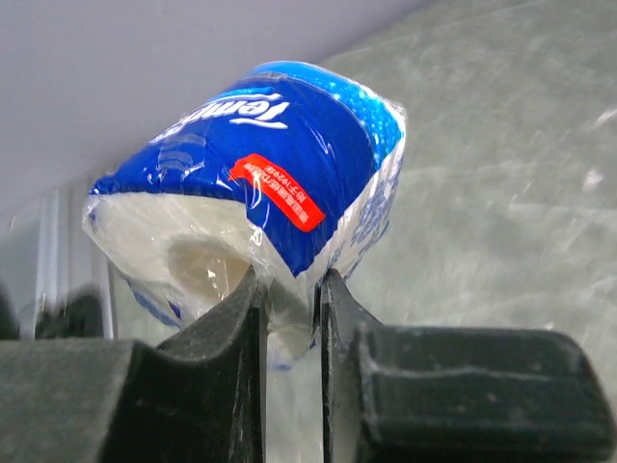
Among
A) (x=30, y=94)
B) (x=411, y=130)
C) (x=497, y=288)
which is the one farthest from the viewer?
(x=30, y=94)

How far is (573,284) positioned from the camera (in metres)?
0.259

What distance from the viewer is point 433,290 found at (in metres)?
0.286

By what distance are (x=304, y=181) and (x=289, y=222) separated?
0.014m

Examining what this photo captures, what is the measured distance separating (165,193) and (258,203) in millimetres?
33

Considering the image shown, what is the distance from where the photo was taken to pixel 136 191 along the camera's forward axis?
129 millimetres

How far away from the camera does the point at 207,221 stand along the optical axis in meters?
0.124

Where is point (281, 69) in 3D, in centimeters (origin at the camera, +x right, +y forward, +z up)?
(-1.5, 15.8, 6.6)

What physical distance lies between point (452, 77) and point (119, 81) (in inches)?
14.79

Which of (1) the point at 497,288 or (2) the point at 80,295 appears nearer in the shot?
(1) the point at 497,288

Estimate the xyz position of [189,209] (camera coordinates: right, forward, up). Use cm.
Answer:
(-4.1, 12.4, 0.6)

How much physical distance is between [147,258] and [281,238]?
5.9cm

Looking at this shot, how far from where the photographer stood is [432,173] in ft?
1.107

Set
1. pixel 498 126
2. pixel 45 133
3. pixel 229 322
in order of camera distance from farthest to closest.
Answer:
pixel 45 133
pixel 498 126
pixel 229 322

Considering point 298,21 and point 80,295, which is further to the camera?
point 298,21

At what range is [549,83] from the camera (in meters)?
0.348

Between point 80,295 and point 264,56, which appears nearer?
point 80,295

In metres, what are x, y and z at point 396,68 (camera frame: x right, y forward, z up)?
(0.090, 0.419, 0.178)

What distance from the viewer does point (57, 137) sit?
461 mm

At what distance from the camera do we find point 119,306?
367 mm

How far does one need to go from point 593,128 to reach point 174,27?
0.429m

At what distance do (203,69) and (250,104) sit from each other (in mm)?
382

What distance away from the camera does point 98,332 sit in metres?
0.348
